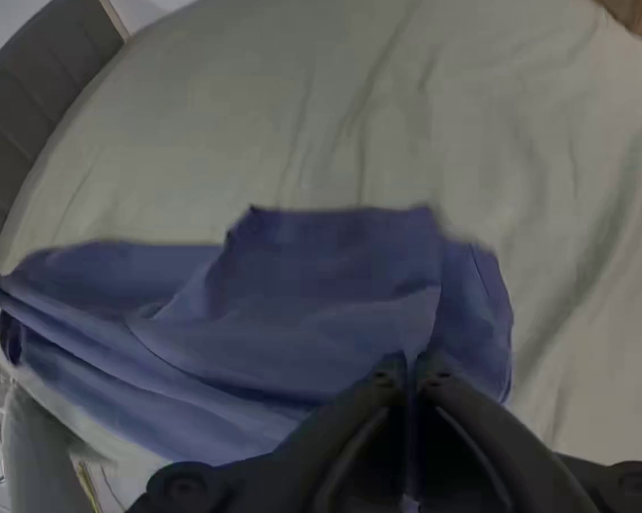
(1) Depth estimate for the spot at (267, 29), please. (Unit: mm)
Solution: 482 mm
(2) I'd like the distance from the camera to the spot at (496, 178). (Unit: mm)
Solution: 229 mm
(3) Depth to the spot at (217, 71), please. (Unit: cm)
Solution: 45.7 cm
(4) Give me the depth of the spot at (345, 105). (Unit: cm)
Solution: 32.0 cm
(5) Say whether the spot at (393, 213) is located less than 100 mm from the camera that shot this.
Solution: No
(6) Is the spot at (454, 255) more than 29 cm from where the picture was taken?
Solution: No
